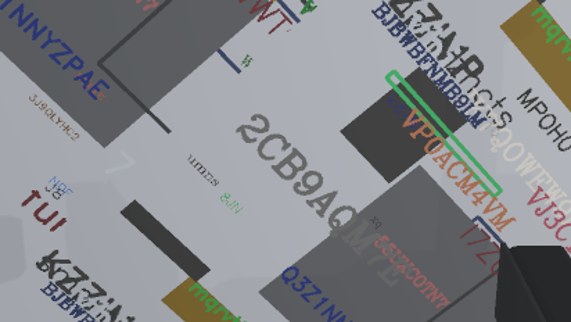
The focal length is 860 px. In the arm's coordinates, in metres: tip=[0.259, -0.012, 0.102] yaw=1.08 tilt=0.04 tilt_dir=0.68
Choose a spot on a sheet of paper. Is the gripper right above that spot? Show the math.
Sheet of paper: at (286, 95)
Spot straight below the gripper: (239, 134)
Offset right in the picture ≈ 0.014 m
Offset up in the picture ≈ 0.012 m
Picture right, in the arm's axes = (cos(yaw), sin(yaw)) = (cos(1.08), sin(1.08)) = (0.471, 0.882)
Picture up, in the arm's axes = (-sin(yaw), cos(yaw)) = (-0.882, 0.471)
Move = offset right · picture right + offset up · picture up = 0.014 · (0.471, 0.882) + 0.012 · (-0.882, 0.471) = (-0.004, 0.018) m
Goal = tip + move = (0.259, -0.012) + (-0.004, 0.018) = (0.255, 0.006) m
Distance to move = √((-0.004)² + 0.018²) = 0.018 m
Lined up (within 0.02 m)? 0.018 < 0.02, so yes
